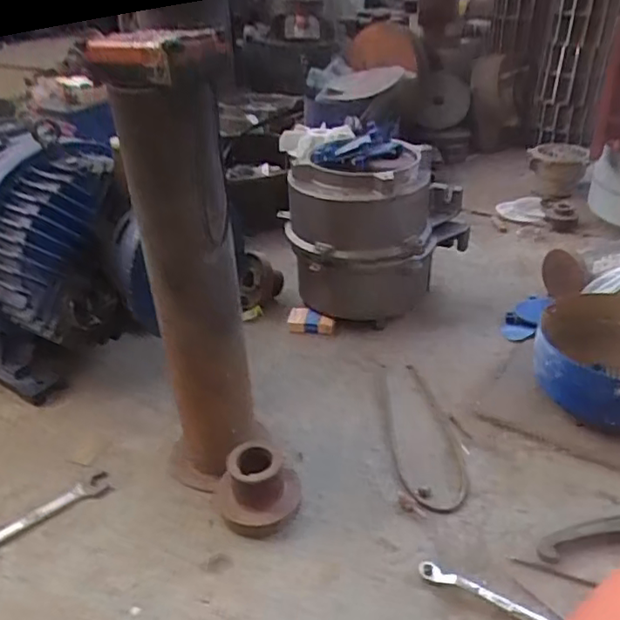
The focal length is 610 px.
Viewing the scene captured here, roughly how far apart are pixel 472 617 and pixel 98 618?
1.463ft

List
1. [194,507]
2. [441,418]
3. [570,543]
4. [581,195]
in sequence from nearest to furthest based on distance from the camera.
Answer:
[570,543] < [194,507] < [441,418] < [581,195]

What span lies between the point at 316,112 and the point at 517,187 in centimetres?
61.8

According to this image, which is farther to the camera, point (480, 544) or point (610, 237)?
point (610, 237)

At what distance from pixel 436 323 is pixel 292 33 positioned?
681 mm

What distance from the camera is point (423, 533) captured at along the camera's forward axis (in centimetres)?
82.6

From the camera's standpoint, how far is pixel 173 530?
837 millimetres

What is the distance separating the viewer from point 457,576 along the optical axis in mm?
757

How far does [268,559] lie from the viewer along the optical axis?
78.7 centimetres

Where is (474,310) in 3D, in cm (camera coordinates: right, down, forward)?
(35.3, 0.0, 129.7)

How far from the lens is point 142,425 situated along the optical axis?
1.00 metres

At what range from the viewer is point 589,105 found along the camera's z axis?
6.470ft

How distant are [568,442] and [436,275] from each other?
0.54 meters

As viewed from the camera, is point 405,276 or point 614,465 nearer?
point 614,465

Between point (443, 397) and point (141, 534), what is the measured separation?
543mm

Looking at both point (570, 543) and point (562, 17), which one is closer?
point (570, 543)

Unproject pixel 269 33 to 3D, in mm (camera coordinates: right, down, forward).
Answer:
(-90, -606, 1333)

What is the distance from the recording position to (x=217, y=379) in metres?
0.83

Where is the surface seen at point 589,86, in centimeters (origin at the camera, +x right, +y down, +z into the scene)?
(93.0, -74.4, 202.1)

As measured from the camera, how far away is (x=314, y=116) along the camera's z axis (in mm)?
1734

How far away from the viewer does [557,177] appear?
1558 mm

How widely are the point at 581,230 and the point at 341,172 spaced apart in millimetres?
695

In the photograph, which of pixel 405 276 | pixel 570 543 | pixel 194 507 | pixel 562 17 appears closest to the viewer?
pixel 570 543
